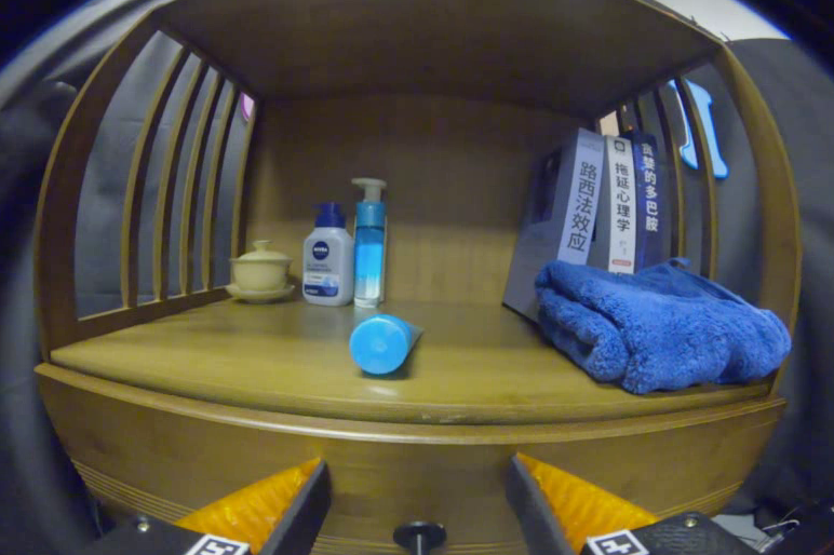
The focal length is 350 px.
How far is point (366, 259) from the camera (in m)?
0.44
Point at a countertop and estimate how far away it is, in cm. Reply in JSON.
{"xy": [241, 360], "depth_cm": 19.4}
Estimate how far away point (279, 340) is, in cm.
24.8
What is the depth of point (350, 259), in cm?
43.2
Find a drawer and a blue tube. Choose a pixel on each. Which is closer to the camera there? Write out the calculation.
Drawer: pixel (414, 473), depth ≈ 14.3 cm
Blue tube: pixel (382, 343), depth ≈ 18.1 cm
Comparison: 14.3 < 18.1
Closer to the camera: drawer
